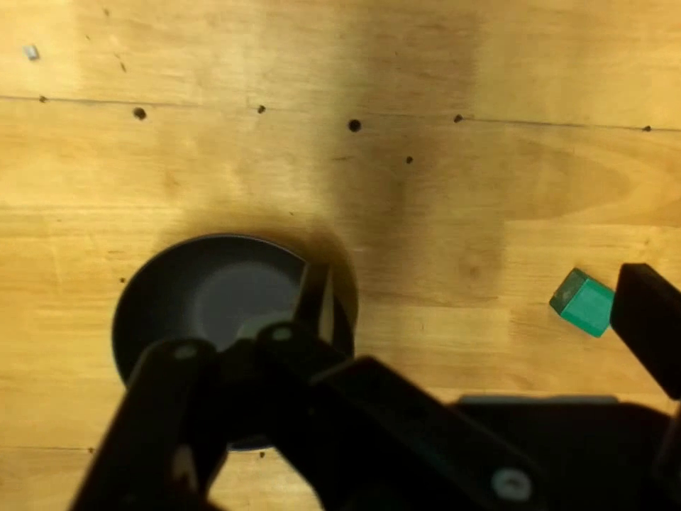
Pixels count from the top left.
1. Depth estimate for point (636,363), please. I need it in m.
~0.430 m
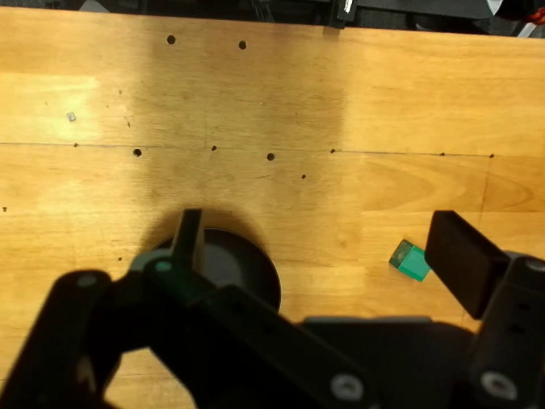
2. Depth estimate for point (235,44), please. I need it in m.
~0.480 m
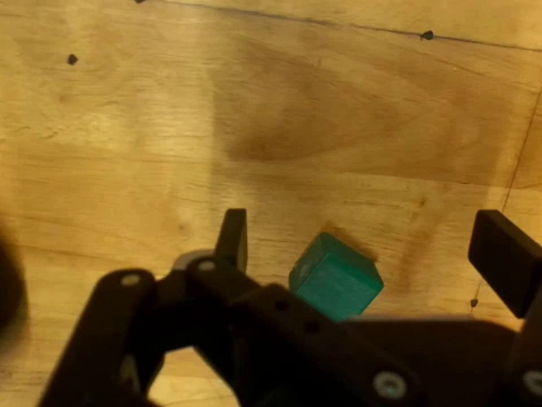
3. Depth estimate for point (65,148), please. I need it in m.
~0.238 m
